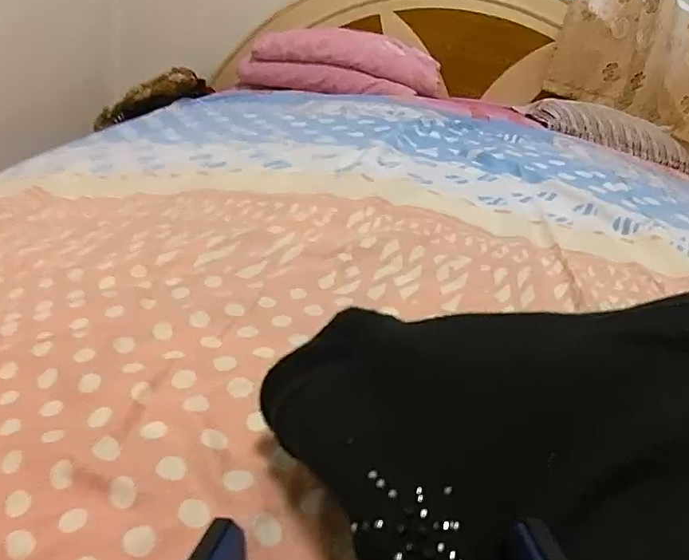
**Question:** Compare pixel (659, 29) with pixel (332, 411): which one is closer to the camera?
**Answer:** pixel (332, 411)

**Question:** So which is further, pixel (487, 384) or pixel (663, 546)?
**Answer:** pixel (487, 384)

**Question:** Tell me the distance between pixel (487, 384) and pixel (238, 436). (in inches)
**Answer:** approximately 3.3 in

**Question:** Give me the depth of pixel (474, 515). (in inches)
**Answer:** approximately 4.0 in

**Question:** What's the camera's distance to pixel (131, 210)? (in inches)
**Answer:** approximately 14.4 in

